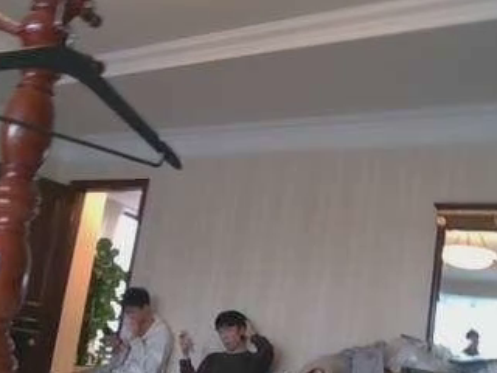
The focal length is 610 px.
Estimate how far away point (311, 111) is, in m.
4.10
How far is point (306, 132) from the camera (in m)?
4.29
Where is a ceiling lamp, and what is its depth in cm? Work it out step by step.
Position in the image: (463, 255)
Endpoints: (443, 251), (496, 251)
Span in pixels = 496 - 443 = 53 px
Actual span: about 28.3 cm
Depth = focal length * actual span / span in pixels = 610 * 28.3 / 53 = 325.7 cm
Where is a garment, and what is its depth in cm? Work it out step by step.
Position in the image: (146, 353)
Endpoints: (124, 346), (168, 358)
Span in pixels = sqrt((168 - 124)^2 + (358 - 346)^2) = 46 px
Actual span: about 32.4 cm
Depth = focal length * actual span / span in pixels = 610 * 32.4 / 46 = 429.7 cm
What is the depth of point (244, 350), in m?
3.98
